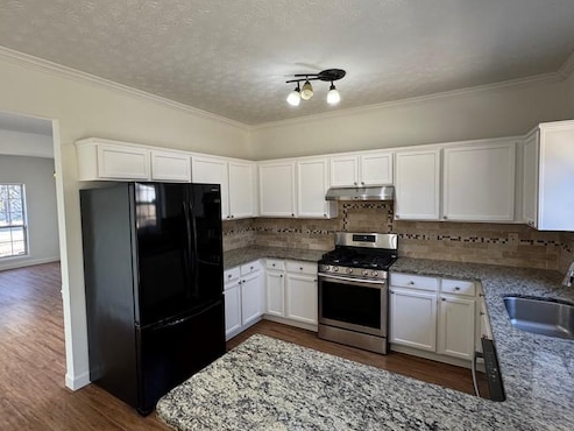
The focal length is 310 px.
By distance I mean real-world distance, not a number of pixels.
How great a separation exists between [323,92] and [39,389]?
3.85 metres

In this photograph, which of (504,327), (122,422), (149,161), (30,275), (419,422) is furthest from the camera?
(30,275)

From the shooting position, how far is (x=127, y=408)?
2.43 m

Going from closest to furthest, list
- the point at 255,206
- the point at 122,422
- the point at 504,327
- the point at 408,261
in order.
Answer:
1. the point at 504,327
2. the point at 122,422
3. the point at 408,261
4. the point at 255,206

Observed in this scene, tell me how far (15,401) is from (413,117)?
4.68 metres

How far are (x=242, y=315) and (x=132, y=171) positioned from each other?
2.02 meters

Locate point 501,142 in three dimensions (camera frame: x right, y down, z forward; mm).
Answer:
(1979, -678, 2910)

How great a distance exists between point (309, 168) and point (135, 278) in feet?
7.82

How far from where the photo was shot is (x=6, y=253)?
7.05 m

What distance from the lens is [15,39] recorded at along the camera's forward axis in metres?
1.98

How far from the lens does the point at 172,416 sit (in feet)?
3.19

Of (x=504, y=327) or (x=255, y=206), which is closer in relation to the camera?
(x=504, y=327)

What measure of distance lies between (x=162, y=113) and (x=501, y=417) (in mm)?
3588

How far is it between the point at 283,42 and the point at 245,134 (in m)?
2.61

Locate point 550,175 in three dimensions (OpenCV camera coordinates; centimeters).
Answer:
(190, -29, 229)

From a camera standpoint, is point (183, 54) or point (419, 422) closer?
point (419, 422)

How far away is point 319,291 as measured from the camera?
11.5 feet

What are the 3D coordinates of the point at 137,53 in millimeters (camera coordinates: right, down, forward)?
(-1116, -1216, 2235)

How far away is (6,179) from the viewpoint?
692 centimetres

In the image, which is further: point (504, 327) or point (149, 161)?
point (149, 161)

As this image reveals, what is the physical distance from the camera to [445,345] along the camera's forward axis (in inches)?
118

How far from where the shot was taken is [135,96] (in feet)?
9.99

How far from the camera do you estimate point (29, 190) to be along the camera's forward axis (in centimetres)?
731
